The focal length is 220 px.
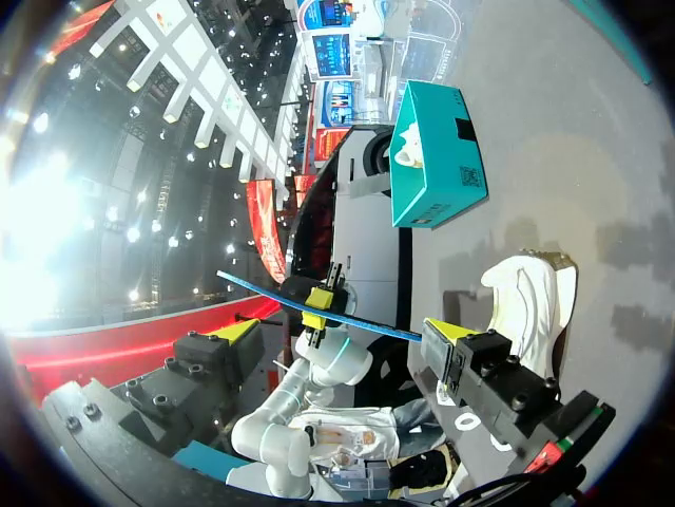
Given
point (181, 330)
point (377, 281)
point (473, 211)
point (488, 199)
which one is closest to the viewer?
point (488, 199)

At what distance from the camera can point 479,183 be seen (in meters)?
0.376

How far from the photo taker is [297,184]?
6919 mm

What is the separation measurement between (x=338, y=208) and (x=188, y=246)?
464.3cm

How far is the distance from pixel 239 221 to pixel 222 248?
1152 millimetres

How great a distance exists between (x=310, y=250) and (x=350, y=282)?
0.647m

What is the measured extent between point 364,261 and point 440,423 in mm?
2262

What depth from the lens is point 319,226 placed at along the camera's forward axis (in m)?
2.833

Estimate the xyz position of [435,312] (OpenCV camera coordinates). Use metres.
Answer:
(0.305, 0.226, 0.667)

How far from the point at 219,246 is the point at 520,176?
23.107 feet

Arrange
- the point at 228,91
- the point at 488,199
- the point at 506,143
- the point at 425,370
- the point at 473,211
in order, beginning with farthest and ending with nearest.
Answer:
1. the point at 228,91
2. the point at 425,370
3. the point at 473,211
4. the point at 488,199
5. the point at 506,143

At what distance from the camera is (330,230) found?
2.859 meters

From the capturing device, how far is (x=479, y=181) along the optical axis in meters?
0.376

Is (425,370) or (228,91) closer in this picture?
(425,370)

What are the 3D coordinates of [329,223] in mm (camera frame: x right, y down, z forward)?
(-162, -253, 2852)

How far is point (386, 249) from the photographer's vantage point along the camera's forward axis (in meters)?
2.703

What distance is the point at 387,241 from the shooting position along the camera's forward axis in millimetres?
2712

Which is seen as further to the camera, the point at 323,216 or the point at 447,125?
the point at 323,216

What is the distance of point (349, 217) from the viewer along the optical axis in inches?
108.17

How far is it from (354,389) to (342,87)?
27.442 ft

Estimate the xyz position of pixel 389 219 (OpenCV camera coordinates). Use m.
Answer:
(0.589, -0.299, 2.737)

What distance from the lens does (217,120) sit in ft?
17.221

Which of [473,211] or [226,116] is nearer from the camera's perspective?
[473,211]
